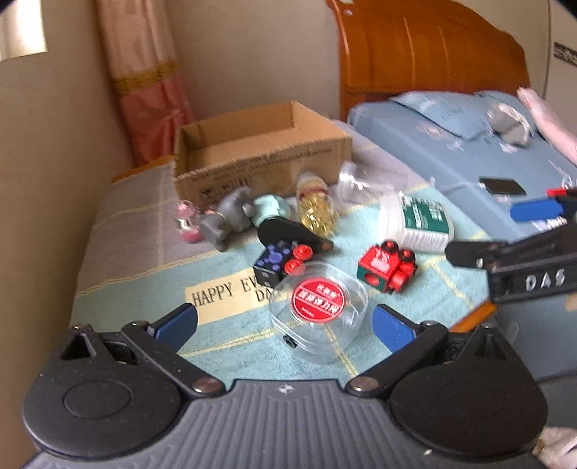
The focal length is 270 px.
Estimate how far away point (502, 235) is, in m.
0.481
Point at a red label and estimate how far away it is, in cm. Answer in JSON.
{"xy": [319, 307], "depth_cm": 20.4}
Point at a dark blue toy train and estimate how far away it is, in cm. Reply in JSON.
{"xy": [280, 262], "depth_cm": 25.8}
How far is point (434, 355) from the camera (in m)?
0.076
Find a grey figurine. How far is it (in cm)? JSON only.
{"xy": [224, 220], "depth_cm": 30.0}
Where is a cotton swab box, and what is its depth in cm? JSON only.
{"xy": [418, 220], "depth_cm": 26.3}
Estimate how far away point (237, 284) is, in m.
0.276
